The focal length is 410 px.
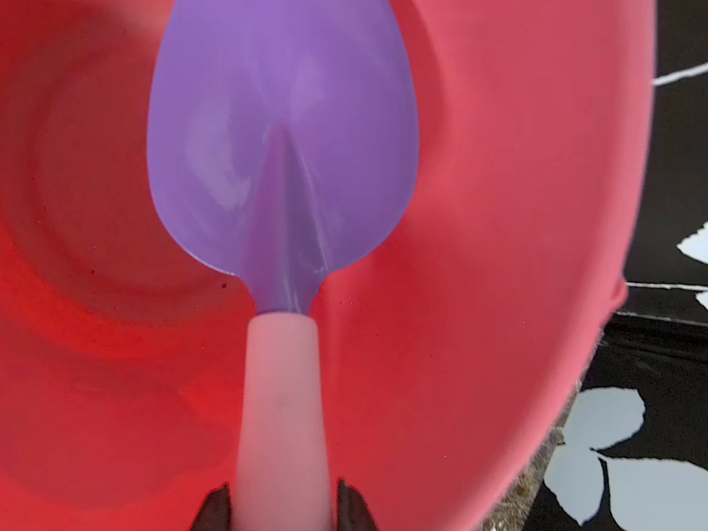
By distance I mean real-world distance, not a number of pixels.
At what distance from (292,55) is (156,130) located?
42 mm

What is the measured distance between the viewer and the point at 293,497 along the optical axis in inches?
3.04

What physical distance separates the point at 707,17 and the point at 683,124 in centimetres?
6.8

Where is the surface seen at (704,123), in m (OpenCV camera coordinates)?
(0.189, -0.073, 0.271)

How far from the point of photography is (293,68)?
0.364ft

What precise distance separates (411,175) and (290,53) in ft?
0.15

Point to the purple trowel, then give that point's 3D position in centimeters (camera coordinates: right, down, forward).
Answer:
[281,91], at (-2.1, -4.5, 11.2)

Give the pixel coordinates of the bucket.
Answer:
(517, 155)

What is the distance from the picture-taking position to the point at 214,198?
11.1cm

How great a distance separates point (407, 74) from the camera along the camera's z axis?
0.362 feet

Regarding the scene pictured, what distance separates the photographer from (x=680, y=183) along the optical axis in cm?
31.8

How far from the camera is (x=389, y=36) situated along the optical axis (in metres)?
0.11

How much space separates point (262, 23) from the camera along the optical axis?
0.11 meters

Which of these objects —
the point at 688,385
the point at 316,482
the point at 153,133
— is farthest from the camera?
the point at 688,385

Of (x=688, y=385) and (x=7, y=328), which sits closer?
(x=7, y=328)

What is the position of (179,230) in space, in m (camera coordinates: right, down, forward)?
(-0.050, -0.009, 0.109)

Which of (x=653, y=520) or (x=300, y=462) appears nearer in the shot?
(x=300, y=462)

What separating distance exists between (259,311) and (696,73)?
261 mm

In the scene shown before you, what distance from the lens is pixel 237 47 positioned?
108 mm
